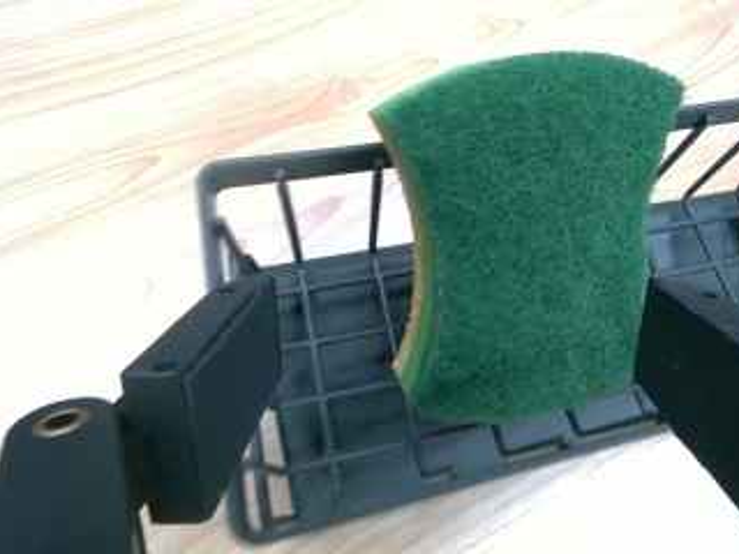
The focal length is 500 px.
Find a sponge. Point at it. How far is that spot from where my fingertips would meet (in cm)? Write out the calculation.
Where the fingertips would meet: at (454, 310), depth ≈ 11.4 cm
Sponge: at (525, 137), depth ≈ 11.9 cm
Ahead = object depth − fingertip depth = 11.9 − 11.4 = 0.5 cm
Right of the fingertips ≈ 1.7 cm
Down from the fingertips ≈ -4.1 cm
Distance = √(ahead² + right² + down²) = √(0.5² + 1.7² + (-4.1)²) = 4.5 cm
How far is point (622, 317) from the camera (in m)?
0.142
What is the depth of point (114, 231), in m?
0.229
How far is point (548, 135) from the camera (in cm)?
12.0
